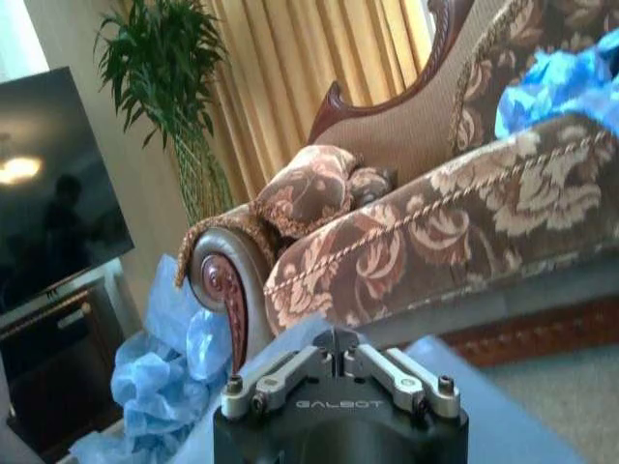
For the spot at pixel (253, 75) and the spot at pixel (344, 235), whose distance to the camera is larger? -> spot at pixel (253, 75)
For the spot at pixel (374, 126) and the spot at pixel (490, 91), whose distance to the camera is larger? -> spot at pixel (374, 126)
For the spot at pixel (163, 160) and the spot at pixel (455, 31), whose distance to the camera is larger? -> spot at pixel (163, 160)
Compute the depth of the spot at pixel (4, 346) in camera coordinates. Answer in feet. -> 5.5
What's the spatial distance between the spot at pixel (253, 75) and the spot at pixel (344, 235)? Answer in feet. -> 6.7
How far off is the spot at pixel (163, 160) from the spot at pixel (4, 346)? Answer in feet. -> 4.5
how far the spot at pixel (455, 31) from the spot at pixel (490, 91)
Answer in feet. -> 1.6
